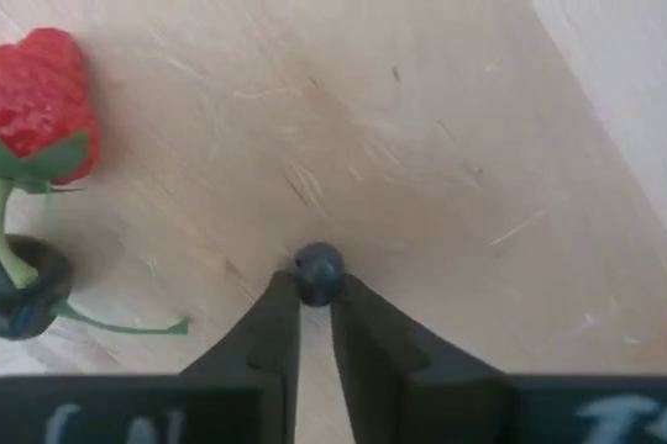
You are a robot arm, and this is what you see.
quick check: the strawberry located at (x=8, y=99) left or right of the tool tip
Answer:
Left!
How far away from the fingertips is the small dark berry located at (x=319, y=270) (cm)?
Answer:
That's about 1.0cm.
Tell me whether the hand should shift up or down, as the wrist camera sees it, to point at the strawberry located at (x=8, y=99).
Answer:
Needs to go up.
